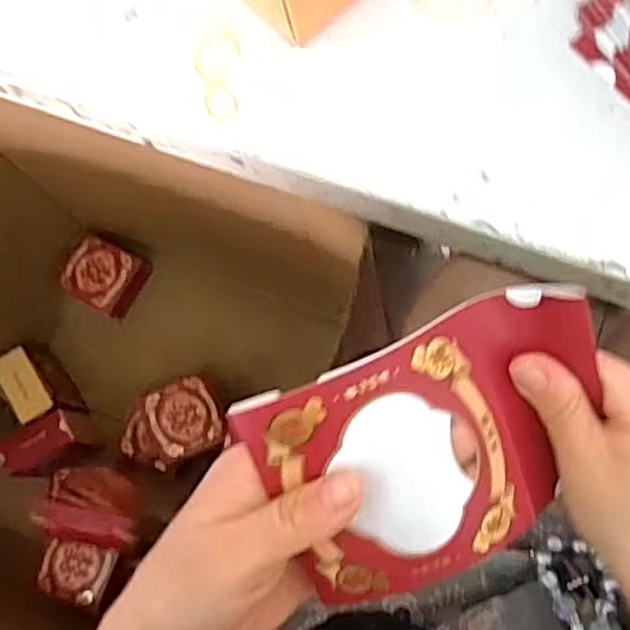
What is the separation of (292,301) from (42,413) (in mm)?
409

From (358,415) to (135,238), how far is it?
37.46 inches

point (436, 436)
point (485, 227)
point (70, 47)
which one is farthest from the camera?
point (70, 47)

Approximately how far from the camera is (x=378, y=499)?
25.1 cm

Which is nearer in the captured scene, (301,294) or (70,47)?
(70,47)

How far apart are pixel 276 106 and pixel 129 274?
2.638ft

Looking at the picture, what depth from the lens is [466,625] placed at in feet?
1.412

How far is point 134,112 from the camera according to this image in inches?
15.47

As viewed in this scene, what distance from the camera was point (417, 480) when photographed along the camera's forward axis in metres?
0.250

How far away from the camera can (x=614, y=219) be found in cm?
33.6

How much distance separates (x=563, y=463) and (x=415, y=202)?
154 millimetres

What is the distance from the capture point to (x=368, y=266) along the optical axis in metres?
0.648

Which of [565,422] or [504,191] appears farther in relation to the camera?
[504,191]

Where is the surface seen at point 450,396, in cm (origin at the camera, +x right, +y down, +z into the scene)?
(5.2, 3.1, 24.8)

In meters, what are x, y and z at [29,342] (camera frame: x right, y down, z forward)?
(-0.425, 0.049, 1.108)

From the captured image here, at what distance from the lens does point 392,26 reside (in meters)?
0.382

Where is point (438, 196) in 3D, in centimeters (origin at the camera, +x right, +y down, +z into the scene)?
(6.5, -5.9, 34.7)

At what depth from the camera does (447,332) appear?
0.250m

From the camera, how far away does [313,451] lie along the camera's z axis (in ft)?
0.787

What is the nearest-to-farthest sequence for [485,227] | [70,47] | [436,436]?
1. [436,436]
2. [485,227]
3. [70,47]

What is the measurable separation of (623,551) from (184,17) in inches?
13.69

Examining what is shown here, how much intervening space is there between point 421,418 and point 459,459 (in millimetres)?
25

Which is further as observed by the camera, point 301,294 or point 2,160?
point 301,294
